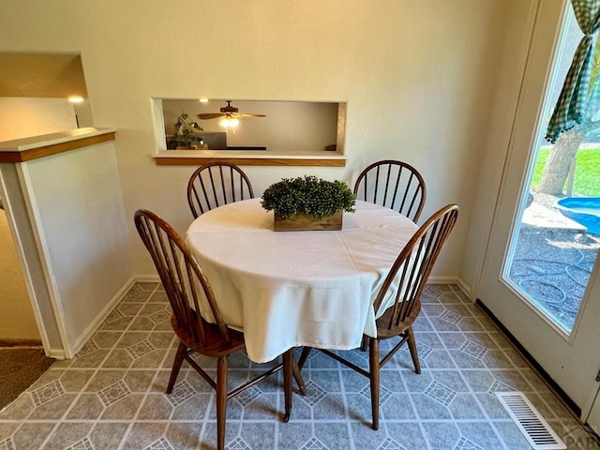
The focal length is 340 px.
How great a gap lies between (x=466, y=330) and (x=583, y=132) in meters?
1.26

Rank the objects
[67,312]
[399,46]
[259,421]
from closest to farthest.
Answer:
[259,421]
[67,312]
[399,46]

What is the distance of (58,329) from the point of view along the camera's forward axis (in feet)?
5.82

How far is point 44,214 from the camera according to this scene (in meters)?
1.64

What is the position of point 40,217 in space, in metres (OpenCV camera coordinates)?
(-1.25, -0.03, 1.62)

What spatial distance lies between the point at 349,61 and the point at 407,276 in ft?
4.84

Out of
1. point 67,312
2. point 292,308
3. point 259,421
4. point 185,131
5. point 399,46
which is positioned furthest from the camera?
point 185,131

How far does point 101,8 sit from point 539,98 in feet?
8.50

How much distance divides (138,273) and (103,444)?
142 cm

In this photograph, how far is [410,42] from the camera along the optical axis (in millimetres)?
2148

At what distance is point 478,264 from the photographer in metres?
2.38

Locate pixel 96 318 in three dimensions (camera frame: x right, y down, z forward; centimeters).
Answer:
(-126, 57, 207)

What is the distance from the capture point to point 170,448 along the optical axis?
1352 mm

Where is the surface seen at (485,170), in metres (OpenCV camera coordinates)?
(1.29, -0.38, 2.34)

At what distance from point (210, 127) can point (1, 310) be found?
151 inches

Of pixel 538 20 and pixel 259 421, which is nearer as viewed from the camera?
pixel 259 421

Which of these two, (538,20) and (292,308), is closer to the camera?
(292,308)

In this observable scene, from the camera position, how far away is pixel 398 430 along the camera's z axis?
4.73 ft

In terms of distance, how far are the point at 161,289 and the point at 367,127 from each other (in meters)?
1.91

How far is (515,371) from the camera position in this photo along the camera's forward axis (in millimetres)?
1781

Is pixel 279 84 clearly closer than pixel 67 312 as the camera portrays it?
No

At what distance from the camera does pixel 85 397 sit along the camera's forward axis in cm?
158

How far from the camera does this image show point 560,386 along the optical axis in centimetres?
162
